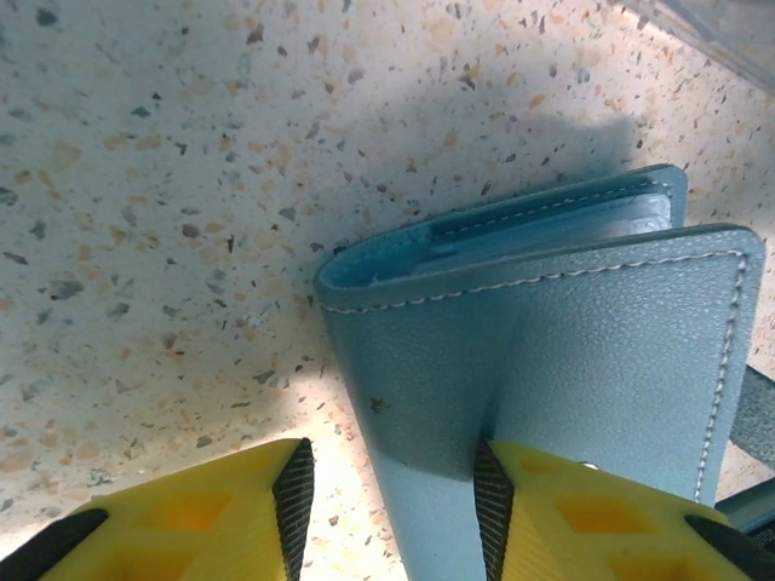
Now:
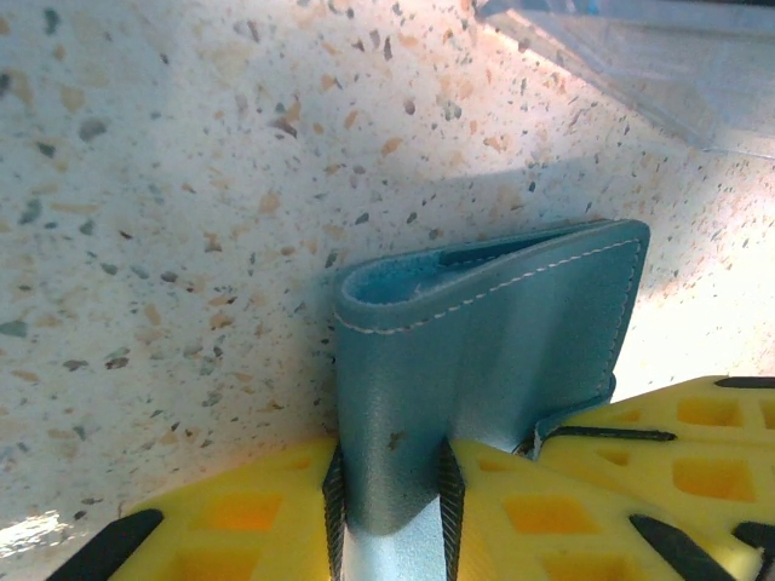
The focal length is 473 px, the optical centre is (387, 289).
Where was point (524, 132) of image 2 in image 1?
[637, 96]
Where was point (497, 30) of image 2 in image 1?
[623, 10]
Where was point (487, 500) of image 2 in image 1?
on the gripper
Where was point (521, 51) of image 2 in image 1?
[640, 27]
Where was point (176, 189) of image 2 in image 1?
[395, 122]
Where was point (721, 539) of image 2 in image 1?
out of view
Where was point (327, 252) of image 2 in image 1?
[483, 182]
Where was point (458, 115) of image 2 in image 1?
[587, 79]
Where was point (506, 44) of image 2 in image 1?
[629, 21]
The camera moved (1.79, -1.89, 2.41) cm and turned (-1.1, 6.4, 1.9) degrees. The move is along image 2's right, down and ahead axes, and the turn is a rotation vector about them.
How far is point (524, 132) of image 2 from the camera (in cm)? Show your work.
Same point in image 1: (637, 96)
Lens distortion: small
Corrected for the turn = (637, 96) rotated by (1.1, -6.4, -1.9) degrees = (568, 88)
Parallax in x = 568 - 524 = 44 px
Pixels from centre = 568 - 387 = 181 px
Depth = (focal length * move right - pixels from centre * move ahead) / parallax = (473 * 1.79 - 181 * 2.41) / 44 = (846.67 - 436.21) / 44 = 410.46 / 44 = 9.3 cm
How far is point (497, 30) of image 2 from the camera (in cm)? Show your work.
Same point in image 1: (623, 10)
Lens distortion: small
Corrected for the turn = (623, 10) rotated by (1.1, -6.4, -1.9) degrees = (554, 4)
Parallax in x = 554 - 497 = 57 px
Pixels from centre = 554 - 387 = 167 px
Depth = (focal length * move right - pixels from centre * move ahead) / parallax = (473 * 1.79 - 167 * 2.41) / 57 = (846.67 - 402.47) / 57 = 444.2 / 57 = 7.8 cm
